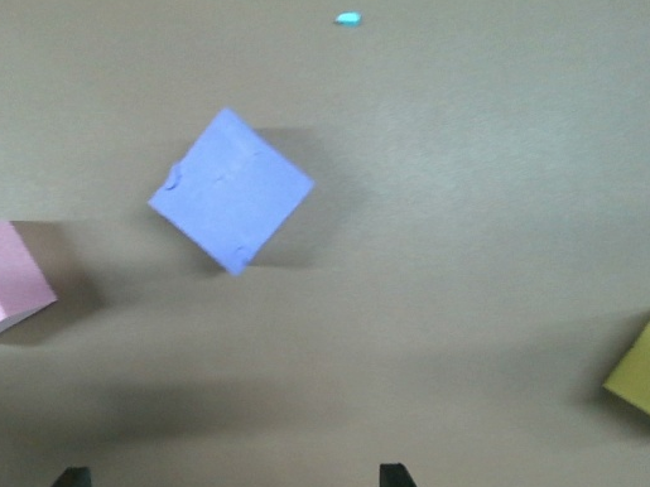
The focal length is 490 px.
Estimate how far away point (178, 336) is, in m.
0.317
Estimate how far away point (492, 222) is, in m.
0.298
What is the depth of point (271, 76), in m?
0.292
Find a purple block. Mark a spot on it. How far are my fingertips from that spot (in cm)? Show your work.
Where the fingertips would meet: pixel (236, 471), depth ≈ 16.4 cm
Purple block: pixel (234, 189), depth ≈ 24.8 cm
Forward = object depth − fingertip depth = 24.8 − 16.4 = 8.4 cm
Right of the fingertips ≈ -0.7 cm
Down from the fingertips ≈ -11.2 cm
Straight-line distance = √(forward² + right² + down²) = √(8.4² + (-0.7)² + (-11.2)²) = 14.0 cm
